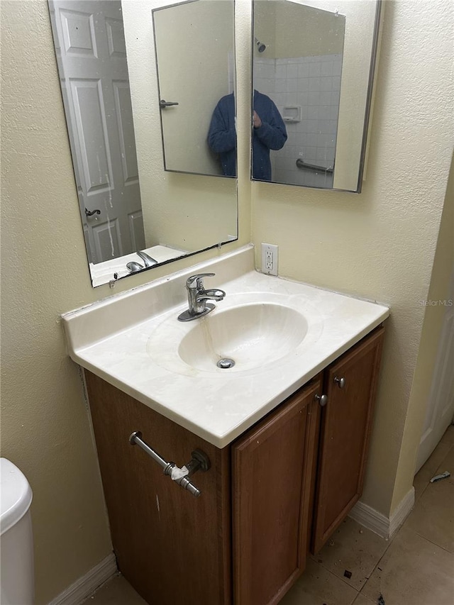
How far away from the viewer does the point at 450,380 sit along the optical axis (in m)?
1.92

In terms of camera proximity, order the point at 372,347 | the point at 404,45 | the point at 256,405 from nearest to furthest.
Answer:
the point at 256,405 < the point at 404,45 < the point at 372,347

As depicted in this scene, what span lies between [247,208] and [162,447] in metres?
0.91

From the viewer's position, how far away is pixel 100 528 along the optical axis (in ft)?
4.70

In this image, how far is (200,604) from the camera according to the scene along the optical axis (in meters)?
1.15

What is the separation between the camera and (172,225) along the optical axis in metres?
1.38

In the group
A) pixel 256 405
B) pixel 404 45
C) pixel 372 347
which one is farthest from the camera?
pixel 372 347

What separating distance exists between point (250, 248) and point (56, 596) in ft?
4.28

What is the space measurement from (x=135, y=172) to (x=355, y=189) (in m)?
0.64

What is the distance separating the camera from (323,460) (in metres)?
1.28

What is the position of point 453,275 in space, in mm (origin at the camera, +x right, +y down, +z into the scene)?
(754, -90, 1461)

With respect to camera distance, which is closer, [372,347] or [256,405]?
[256,405]

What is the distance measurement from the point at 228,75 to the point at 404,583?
5.81ft

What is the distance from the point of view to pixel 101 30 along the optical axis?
1.04m

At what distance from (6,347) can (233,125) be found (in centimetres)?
98

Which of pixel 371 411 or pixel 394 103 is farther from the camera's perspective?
pixel 371 411

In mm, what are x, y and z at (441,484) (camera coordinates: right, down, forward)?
(905, 766, 1853)

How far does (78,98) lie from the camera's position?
103cm

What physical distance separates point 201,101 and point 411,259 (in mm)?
813

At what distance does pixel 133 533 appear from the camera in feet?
4.33

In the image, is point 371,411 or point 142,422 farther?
point 371,411

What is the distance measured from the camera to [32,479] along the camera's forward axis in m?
1.20

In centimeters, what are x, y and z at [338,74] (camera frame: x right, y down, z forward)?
(32, -64, 124)
